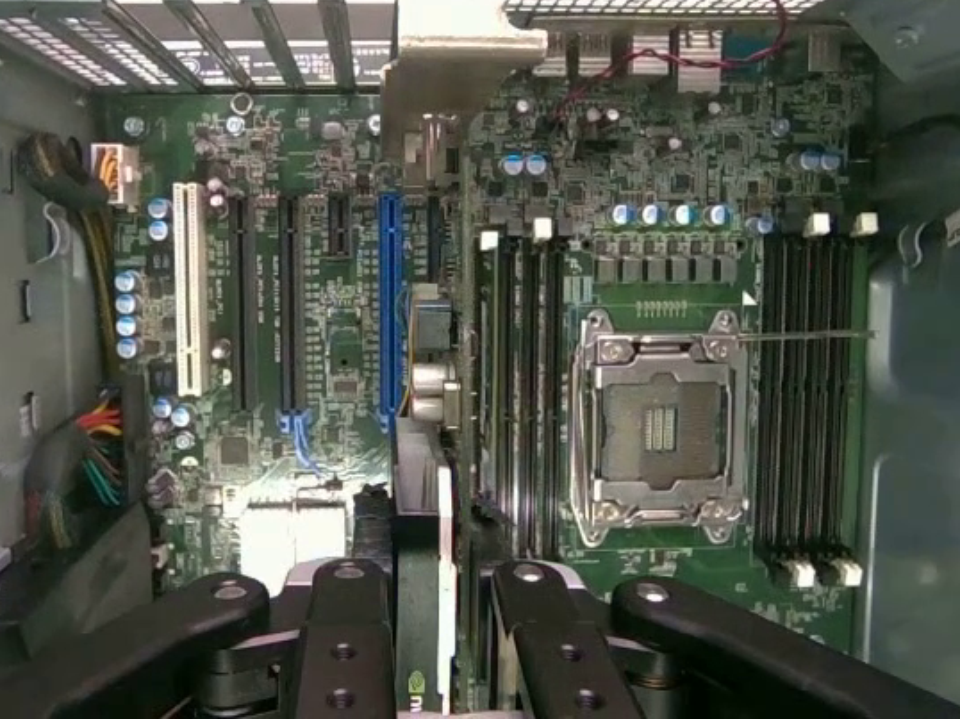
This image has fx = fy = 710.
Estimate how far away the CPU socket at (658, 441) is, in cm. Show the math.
True span ≈ 8.3 cm
Edge pixels: (658, 334), (658, 525)
Span in pixels = 525 - 334 = 191 px
Depth = focal length * true span / span in pixels = 710 * 8.3 / 191 = 30.9 cm
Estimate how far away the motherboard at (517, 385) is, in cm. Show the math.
True span ≈ 30.3 cm
Edge pixels: (152, 410), (861, 363)
Span in pixels = sqrt((861 - 152)^2 + (410 - 363)^2) = 711 px
Depth = focal length * true span / span in pixels = 710 * 30.3 / 711 = 30.3 cm
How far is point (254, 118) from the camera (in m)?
0.29
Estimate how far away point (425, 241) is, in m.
0.29
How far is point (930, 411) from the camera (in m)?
0.27
